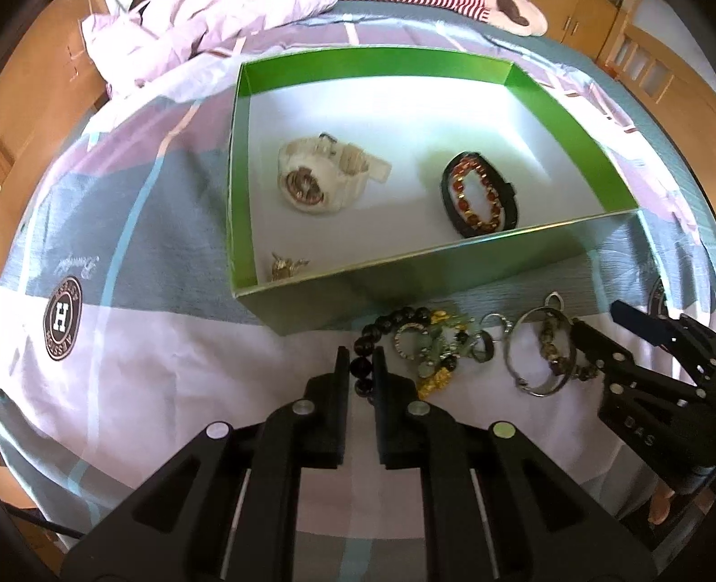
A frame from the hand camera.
point 555,156 distance from lens: 19.4 cm
line length point 336,265 to point 202,264: 9.2 cm
depth of point 336,265: 17.0 cm
distance camera to point 202,264: 16.7 cm
